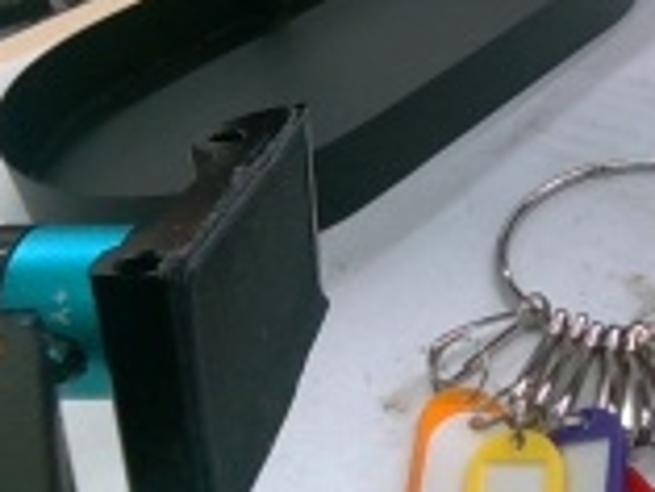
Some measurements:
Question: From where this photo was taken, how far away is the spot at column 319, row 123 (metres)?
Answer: Maybe 0.35 m.

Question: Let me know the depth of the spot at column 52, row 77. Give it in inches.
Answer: Roughly 15 in from the viewpoint.

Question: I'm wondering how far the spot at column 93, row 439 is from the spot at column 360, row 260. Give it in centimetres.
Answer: That's roughly 9 cm.

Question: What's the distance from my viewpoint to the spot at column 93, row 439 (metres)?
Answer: I'd estimate 0.25 m.

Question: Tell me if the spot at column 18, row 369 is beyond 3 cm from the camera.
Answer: yes

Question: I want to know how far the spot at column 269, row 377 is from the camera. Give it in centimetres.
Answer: About 9 cm.

